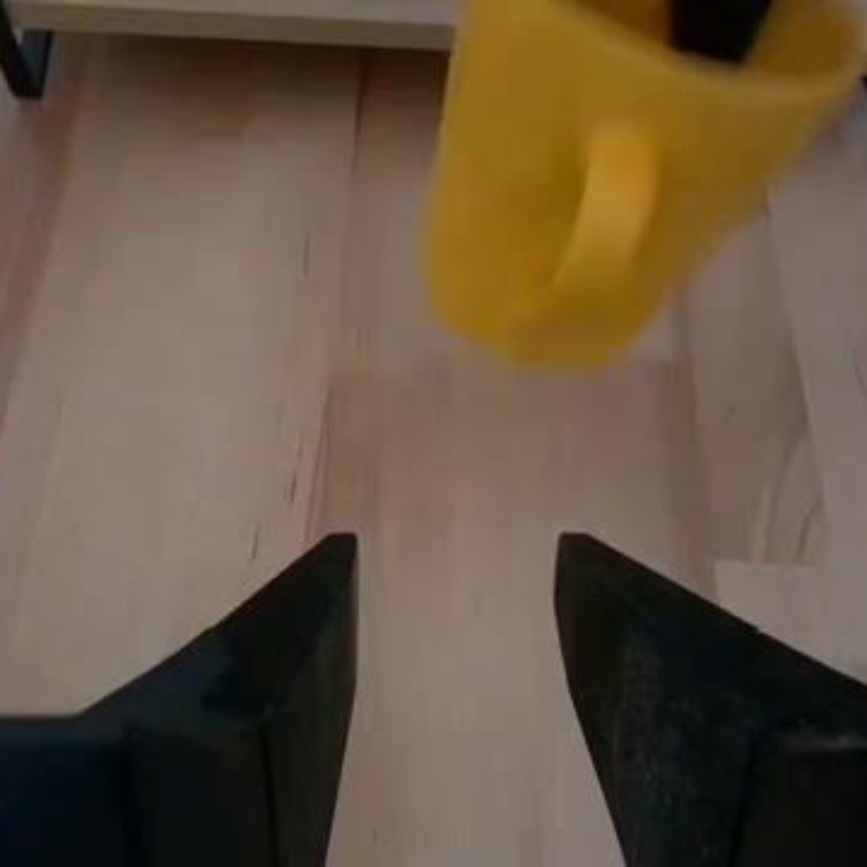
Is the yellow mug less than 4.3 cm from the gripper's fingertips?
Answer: no
